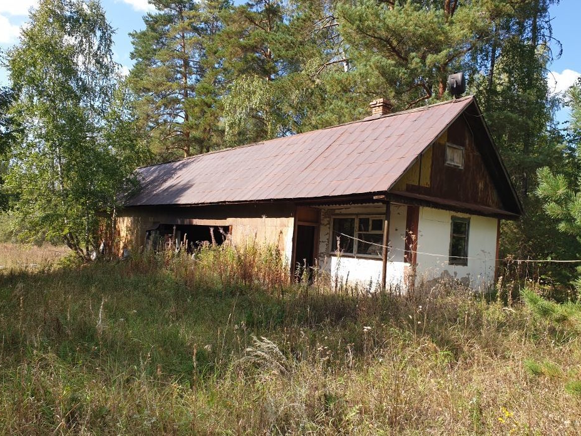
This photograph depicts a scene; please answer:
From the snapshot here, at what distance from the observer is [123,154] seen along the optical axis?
17.0 m

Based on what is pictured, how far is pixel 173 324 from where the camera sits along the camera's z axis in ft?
21.9

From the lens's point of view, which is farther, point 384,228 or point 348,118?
point 348,118

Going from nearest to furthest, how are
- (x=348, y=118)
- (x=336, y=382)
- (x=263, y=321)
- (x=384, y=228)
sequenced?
(x=336, y=382)
(x=263, y=321)
(x=384, y=228)
(x=348, y=118)

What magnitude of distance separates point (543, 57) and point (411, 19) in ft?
24.4

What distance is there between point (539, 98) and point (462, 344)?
15.4 m

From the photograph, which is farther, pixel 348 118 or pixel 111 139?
pixel 348 118

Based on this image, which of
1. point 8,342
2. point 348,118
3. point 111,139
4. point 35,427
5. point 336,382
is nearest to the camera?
point 35,427

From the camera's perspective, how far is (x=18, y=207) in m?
14.9

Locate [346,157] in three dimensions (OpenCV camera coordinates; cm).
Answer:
(155, -166, 1269)

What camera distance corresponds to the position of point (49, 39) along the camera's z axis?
20158mm

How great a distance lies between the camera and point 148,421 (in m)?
3.74

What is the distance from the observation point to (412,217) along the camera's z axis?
11.4 meters

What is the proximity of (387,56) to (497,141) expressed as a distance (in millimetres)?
5733

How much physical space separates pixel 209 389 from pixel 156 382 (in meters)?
0.57

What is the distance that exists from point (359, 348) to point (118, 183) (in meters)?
13.8

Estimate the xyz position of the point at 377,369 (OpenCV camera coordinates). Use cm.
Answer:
(97, 169, 513)

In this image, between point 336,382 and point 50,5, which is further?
point 50,5

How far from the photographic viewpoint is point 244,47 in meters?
27.6

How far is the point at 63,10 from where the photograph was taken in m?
23.5

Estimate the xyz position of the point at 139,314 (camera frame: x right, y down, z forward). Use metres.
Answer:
(-2.39, 1.54, 7.37)

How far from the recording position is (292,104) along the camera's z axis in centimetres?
2469

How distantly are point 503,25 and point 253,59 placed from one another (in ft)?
45.5
